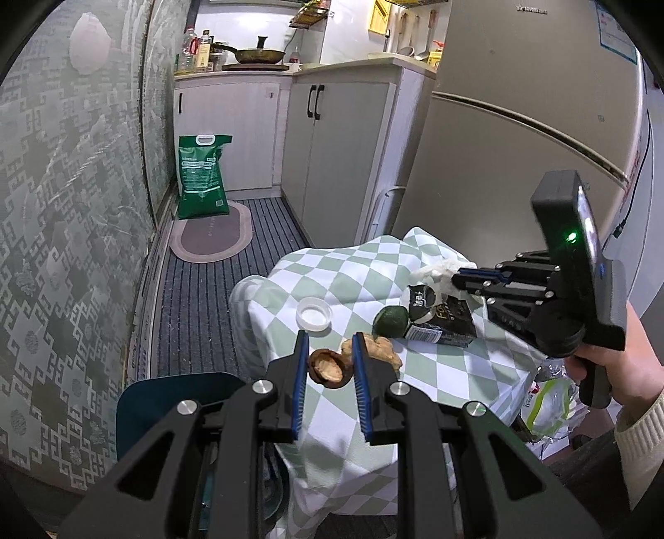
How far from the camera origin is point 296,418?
0.069 metres

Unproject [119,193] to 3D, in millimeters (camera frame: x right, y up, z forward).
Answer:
(-539, 210, 463)

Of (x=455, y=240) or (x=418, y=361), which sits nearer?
(x=418, y=361)

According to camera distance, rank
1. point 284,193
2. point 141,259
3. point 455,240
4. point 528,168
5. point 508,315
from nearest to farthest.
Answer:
1. point 508,315
2. point 528,168
3. point 455,240
4. point 141,259
5. point 284,193

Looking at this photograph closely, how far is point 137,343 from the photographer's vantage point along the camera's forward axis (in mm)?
492

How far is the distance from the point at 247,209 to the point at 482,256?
118.1 cm

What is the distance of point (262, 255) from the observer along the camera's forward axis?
1000mm

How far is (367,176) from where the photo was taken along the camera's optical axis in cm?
56.4

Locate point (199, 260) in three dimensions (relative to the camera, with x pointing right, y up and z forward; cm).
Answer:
(-51.2, 5.7, 91.1)

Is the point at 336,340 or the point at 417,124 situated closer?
the point at 336,340

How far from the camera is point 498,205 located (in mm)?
332

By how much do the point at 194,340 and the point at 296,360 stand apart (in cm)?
69.2

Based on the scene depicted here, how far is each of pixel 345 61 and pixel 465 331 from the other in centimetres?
141.3

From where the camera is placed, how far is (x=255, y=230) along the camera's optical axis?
113.1cm

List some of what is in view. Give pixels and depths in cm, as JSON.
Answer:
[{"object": "brown walnut shell", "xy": [328, 367], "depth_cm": 11.3}]

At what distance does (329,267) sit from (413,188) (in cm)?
36.0

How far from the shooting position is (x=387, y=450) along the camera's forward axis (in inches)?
5.26

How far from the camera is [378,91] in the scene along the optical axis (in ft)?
1.484
